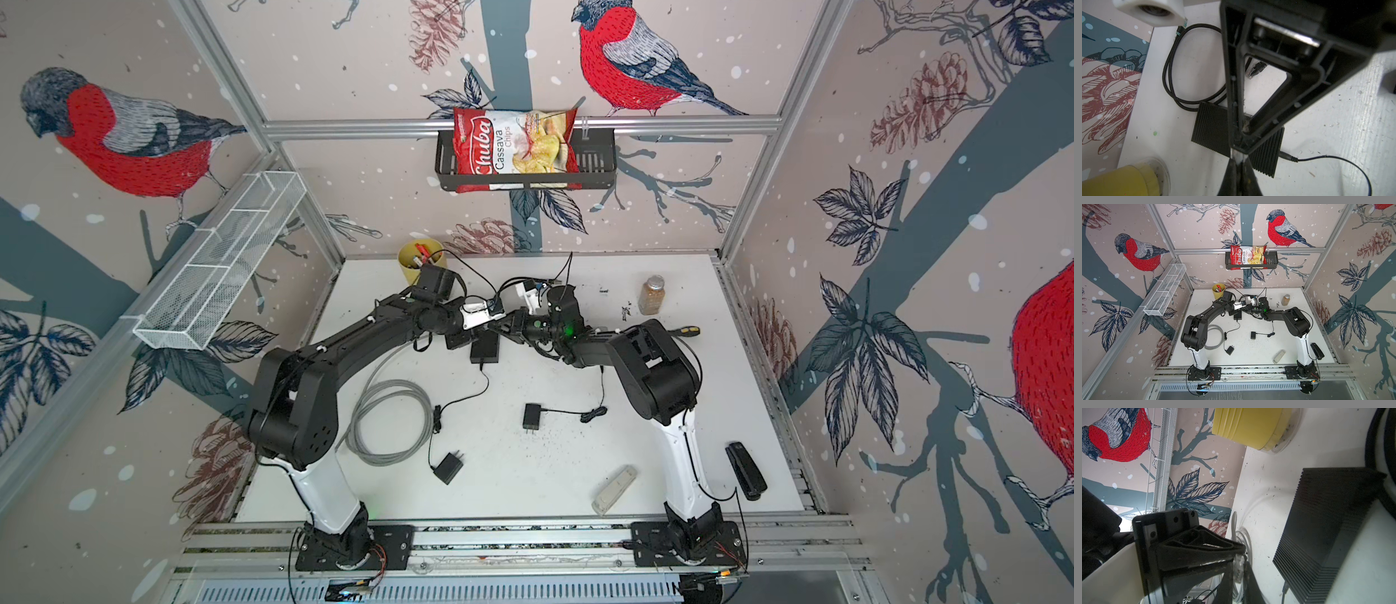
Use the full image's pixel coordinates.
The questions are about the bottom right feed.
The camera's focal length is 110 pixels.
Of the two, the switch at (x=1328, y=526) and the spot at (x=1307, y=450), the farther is the spot at (x=1307, y=450).
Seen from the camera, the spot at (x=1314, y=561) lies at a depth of 118 mm.
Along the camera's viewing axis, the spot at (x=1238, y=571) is 85 mm out.
